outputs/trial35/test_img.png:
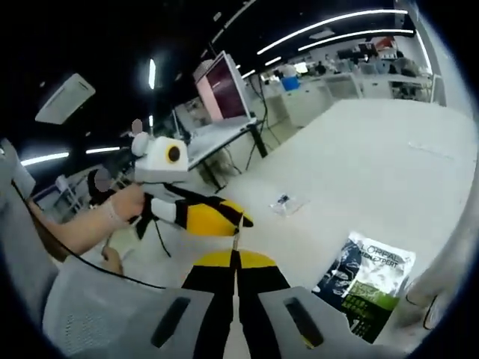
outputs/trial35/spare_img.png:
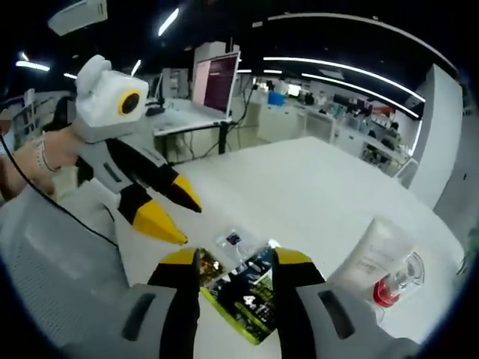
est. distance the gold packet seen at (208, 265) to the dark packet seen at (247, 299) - 8.4 cm
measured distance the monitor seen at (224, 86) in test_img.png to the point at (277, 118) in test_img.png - 319.1 cm
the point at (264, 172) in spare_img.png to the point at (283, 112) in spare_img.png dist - 227.4 cm
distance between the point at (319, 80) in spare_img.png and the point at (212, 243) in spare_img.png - 556.4 cm
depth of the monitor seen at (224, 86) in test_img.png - 46.3 cm
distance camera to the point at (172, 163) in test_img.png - 20.9 cm
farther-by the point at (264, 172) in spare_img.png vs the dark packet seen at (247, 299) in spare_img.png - 32.2 cm
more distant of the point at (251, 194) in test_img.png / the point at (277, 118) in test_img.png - The point at (277, 118) in test_img.png
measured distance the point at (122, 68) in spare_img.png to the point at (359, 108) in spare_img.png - 647.6 cm
